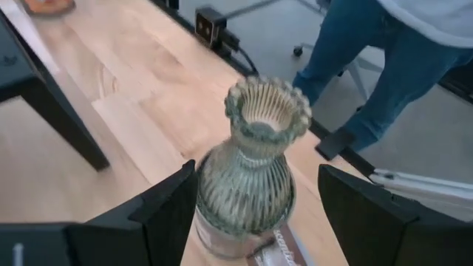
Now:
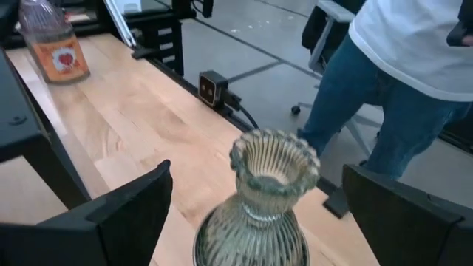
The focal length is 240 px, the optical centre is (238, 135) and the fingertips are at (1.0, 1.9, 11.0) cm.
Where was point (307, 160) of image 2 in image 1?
[300, 110]
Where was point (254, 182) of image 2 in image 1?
[247, 129]
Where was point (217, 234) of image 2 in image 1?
[213, 173]
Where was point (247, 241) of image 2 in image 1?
[240, 179]
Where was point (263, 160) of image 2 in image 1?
[258, 107]
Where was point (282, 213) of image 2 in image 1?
[273, 157]
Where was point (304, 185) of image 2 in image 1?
[295, 133]
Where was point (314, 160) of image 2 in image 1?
[306, 110]
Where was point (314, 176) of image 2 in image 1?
[305, 126]
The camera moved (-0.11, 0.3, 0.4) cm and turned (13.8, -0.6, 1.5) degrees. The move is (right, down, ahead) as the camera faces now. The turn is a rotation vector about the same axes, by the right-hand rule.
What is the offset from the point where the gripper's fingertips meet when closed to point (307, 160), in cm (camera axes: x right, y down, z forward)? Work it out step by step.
Same point in image 1: (300, 110)
Lens distortion: small
With the camera's turn undone = (300, 110) rotated by (-13.8, 0.6, -1.5) degrees = (303, 166)
Shift in y = 166 - 160 = 6 px, too small to triangulate
Estimated depth ≈ 10.2 cm
Right of the camera = (x - centre x) × depth / focal length = (307 - 238) × 10.2 / 240 = 2.9 cm
Down from the camera = (y - centre y) × depth / focal length = (160 - 135) × 10.2 / 240 = 1.1 cm
Offset = (right, down, depth) - fingertips = (2.9, 1.1, 10.2) - (1.0, 1.9, 11.0) = (1.9, -0.8, -0.8) cm
Between the fingers? maybe
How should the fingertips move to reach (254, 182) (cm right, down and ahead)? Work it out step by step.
Same point in image 1: (247, 129)
Lens distortion: small
With the camera's turn undone = (247, 129) rotated by (-13.8, 0.6, -1.5) degrees = (250, 187)
Shift in y = 187 - 182 = 5 px, too small to triangulate
Estimated depth ≈ 9.1 cm
Right of the camera = (x - centre x) × depth / focal length = (254 - 238) × 9.1 / 240 = 0.6 cm
Down from the camera = (y - centre y) × depth / focal length = (182 - 135) × 9.1 / 240 = 1.8 cm
Offset = (right, down, depth) - fingertips = (0.6, 1.8, 9.1) - (1.0, 1.9, 11.0) = (-0.4, -0.1, -1.9) cm
Between the fingers? yes
